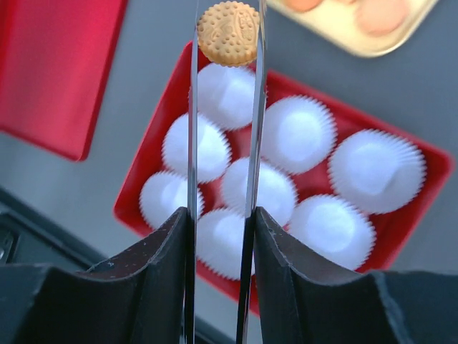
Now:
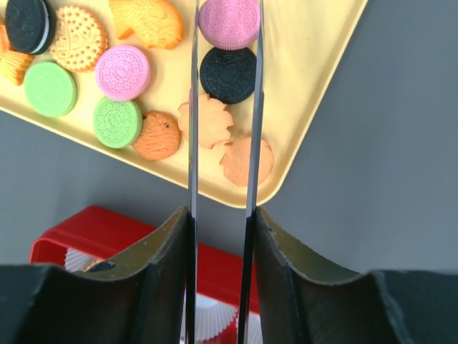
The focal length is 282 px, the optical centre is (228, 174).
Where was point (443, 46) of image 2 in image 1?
out of view
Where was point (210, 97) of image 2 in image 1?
out of view
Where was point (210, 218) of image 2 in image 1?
[329, 71]
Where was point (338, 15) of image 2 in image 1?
out of view
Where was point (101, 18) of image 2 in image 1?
out of view
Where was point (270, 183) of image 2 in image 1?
[394, 37]
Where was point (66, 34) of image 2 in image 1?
out of view
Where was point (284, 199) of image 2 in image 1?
[402, 62]
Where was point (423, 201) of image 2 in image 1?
out of view
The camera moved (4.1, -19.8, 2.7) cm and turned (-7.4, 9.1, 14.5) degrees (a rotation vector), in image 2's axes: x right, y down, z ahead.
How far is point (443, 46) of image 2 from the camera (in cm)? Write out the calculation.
Same point in image 1: out of view, so can't triangulate
Estimated depth: about 20.6 cm
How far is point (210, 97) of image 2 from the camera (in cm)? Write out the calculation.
Same point in image 1: out of view, so can't triangulate
Estimated depth: about 21.6 cm
